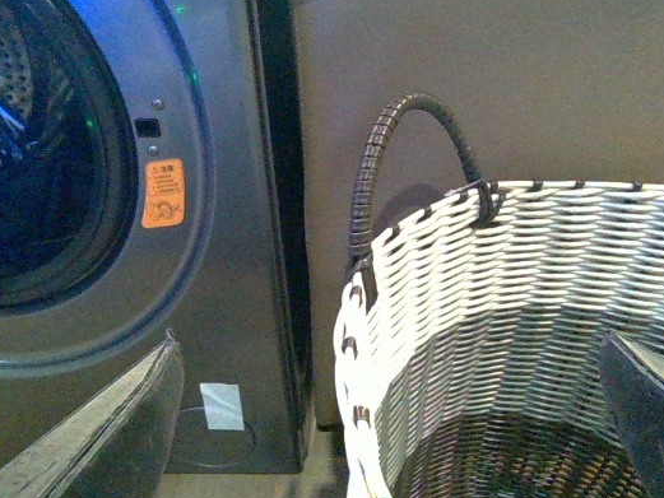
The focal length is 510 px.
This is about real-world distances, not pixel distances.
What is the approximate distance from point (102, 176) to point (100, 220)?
0.04 metres

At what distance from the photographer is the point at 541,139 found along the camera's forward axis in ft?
1.29

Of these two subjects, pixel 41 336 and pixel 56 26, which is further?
pixel 41 336

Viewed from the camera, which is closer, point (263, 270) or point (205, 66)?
point (205, 66)

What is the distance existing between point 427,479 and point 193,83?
1.379 feet

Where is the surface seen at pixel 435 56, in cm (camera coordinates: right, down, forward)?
(7.6, -14.1, 36.7)

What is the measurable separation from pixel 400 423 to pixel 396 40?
0.30 metres

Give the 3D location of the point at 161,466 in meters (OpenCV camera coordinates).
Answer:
(-0.030, 0.039, 0.091)

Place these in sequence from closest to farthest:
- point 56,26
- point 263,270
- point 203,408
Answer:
point 56,26, point 263,270, point 203,408

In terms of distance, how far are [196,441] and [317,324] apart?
0.728 feet

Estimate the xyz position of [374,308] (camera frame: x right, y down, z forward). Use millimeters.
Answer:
(24, 34, 288)

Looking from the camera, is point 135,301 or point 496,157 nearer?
point 496,157

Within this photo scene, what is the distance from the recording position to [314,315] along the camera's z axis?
523 mm

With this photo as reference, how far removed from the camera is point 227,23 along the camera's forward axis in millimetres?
351

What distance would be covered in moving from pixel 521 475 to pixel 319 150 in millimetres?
390

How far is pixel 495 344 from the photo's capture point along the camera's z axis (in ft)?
1.48

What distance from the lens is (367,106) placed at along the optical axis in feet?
1.29

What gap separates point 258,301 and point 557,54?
32.7 centimetres

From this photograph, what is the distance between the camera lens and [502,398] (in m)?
0.49

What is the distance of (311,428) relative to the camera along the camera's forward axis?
650 millimetres

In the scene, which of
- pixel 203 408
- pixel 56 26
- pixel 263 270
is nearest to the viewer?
pixel 56 26

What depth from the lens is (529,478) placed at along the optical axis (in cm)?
52.2

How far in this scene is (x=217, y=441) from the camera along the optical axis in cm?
60.4
